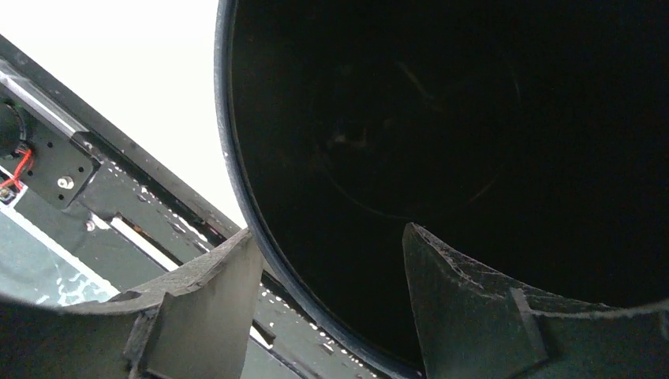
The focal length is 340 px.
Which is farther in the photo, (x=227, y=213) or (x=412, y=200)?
(x=227, y=213)

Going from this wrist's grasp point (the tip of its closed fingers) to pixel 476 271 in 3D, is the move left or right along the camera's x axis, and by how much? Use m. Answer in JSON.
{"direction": "right", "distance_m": 0.039}

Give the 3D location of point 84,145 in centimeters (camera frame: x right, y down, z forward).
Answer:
(-27.2, -4.7, 36.2)

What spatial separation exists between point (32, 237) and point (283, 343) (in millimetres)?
312

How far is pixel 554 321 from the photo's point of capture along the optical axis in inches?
1.87

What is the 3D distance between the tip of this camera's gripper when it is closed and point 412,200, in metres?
0.122

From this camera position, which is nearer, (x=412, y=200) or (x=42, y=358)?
(x=42, y=358)

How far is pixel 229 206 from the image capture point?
380 mm

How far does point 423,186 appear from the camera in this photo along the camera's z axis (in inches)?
10.11

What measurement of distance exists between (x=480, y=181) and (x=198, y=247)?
0.301 m

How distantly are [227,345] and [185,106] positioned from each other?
0.321 metres

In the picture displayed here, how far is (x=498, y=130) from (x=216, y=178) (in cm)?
28.3

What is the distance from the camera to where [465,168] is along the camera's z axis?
0.256 m

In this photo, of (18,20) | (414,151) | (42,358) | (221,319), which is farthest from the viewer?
(18,20)

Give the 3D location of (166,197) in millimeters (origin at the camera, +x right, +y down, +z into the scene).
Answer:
(-191, 8, 377)

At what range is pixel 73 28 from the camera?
13.74 inches

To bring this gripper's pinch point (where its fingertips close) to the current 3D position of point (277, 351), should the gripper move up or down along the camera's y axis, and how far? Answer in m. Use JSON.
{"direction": "down", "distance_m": 0.174}

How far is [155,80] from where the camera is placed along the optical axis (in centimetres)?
35.7

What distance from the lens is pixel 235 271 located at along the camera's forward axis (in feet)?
0.342

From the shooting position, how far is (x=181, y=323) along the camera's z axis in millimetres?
69

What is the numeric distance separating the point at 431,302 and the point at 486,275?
0.077 ft

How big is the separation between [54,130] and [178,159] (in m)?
0.130

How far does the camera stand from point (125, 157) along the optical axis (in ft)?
1.223

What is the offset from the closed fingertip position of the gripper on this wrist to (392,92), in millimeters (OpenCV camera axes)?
(42, -87, 98)

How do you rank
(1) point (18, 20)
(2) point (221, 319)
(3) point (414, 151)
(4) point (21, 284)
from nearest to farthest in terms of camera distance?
(2) point (221, 319) < (3) point (414, 151) < (1) point (18, 20) < (4) point (21, 284)

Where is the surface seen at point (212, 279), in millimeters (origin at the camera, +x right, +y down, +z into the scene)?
(-32, 23, 86)

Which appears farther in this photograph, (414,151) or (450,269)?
(414,151)
